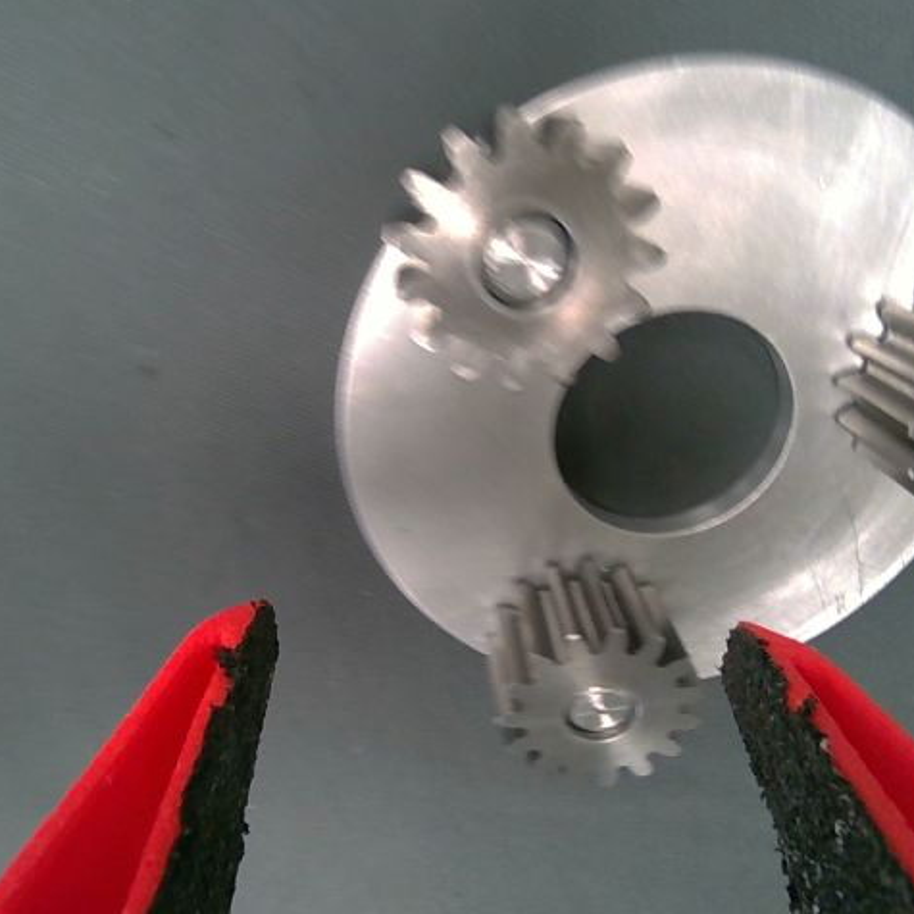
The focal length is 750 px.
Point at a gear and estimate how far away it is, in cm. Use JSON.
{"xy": [524, 251], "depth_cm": 12.3}
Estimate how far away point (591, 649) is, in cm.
14.5
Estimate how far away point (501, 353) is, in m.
0.128
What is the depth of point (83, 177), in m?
0.136
